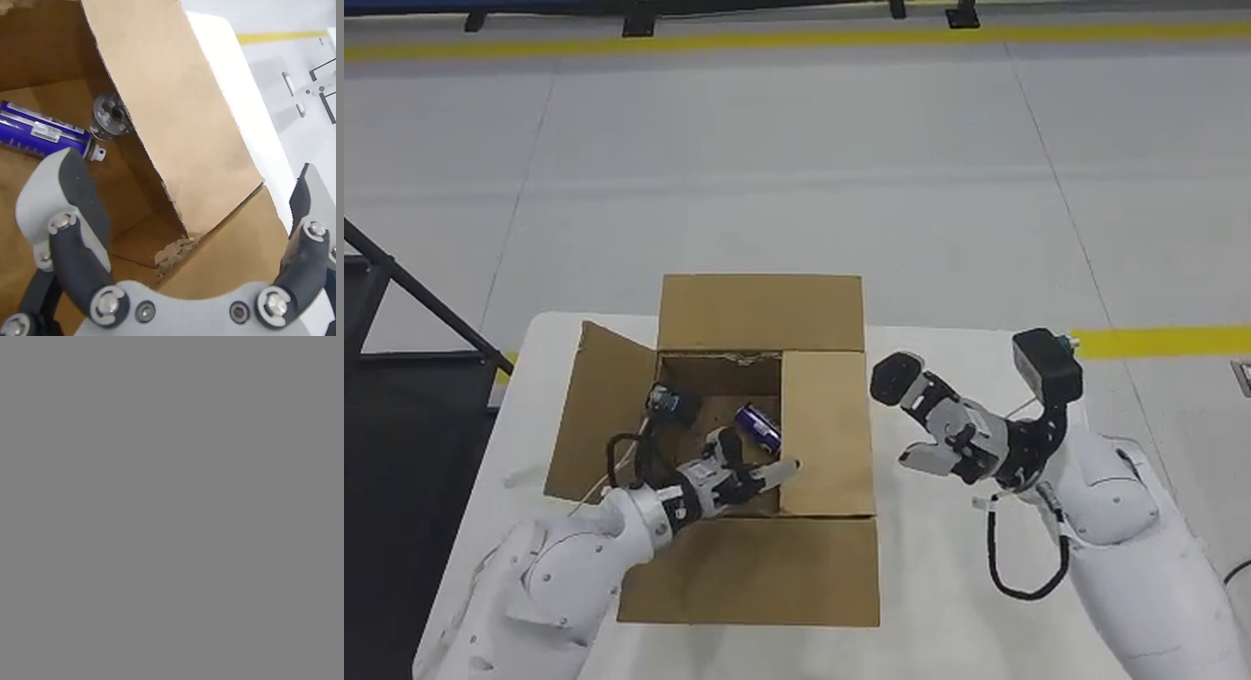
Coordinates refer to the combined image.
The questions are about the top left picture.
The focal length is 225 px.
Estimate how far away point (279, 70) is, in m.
2.108
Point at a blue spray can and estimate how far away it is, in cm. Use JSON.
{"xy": [36, 132], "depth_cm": 22.5}
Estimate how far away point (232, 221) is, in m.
0.211
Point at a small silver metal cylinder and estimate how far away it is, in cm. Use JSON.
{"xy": [111, 123], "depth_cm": 26.5}
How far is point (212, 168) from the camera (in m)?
0.216
